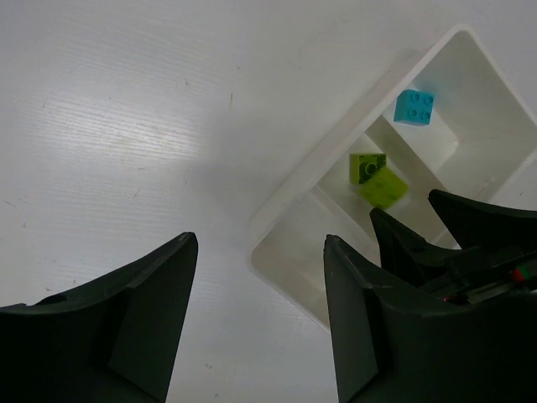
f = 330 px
how far do I still have to push forward to be even with the cyan lego at pixel x=414, y=104
[millimetres] Number only.
Answer: 216
Is the gap between the fingertips and the lime green lego at pixel x=384, y=188 smaller than 400 mm?
Answer: yes
How far left/right must the TCP travel to sit in line with the cyan lego at pixel x=414, y=104? [millimetres] Number only. Count right as positive.
Answer: 156
